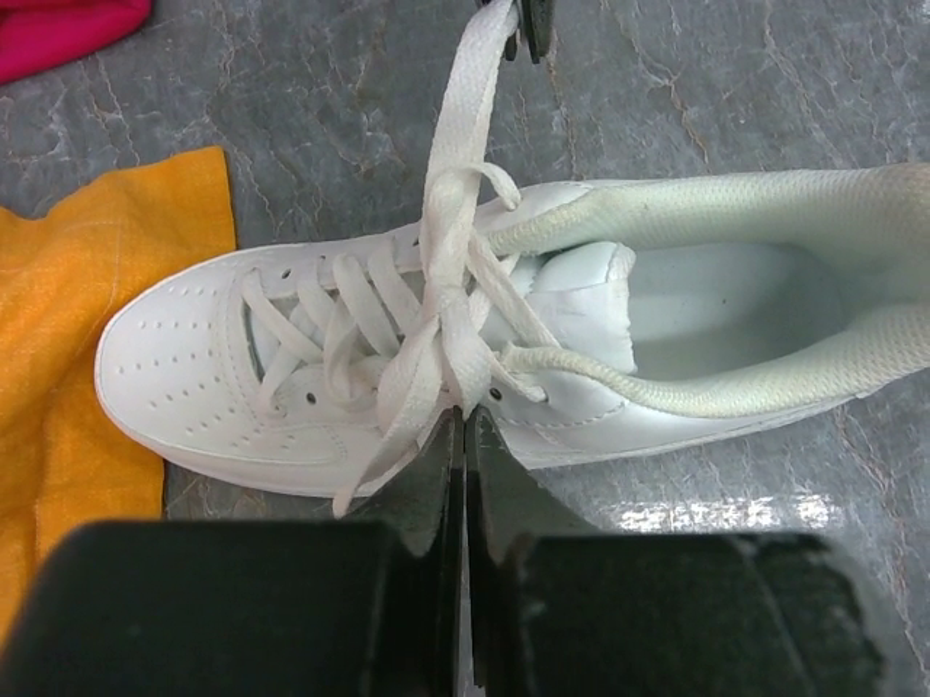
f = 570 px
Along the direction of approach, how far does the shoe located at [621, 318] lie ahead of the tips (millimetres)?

roughly 11 millimetres

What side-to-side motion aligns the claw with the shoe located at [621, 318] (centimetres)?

right 3.7 centimetres

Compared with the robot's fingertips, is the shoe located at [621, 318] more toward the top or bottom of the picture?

top

